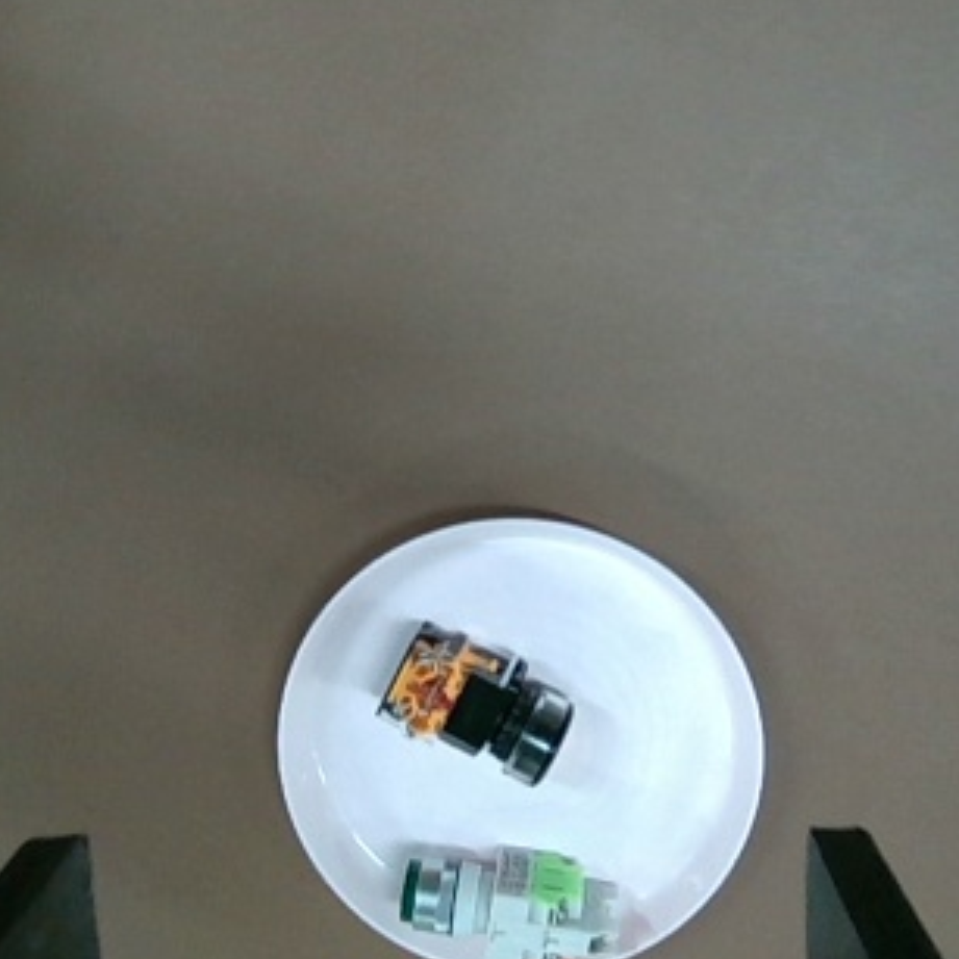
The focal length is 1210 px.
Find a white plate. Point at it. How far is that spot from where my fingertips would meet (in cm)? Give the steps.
Where the fingertips would meet: pixel (449, 854), depth ≈ 16.4 cm
White plate: pixel (651, 785), depth ≈ 46.7 cm
Ahead = object depth - fingertip depth = 46.7 - 16.4 = 30.3 cm
Right of the fingertips ≈ 5.8 cm
Down from the fingertips ≈ 8.4 cm
Distance = √(ahead² + right² + down²) = √(30.3² + 5.8² + 8.4²) = 32.0 cm
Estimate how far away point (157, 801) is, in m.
0.486
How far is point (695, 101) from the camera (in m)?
0.434
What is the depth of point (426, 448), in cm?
45.9
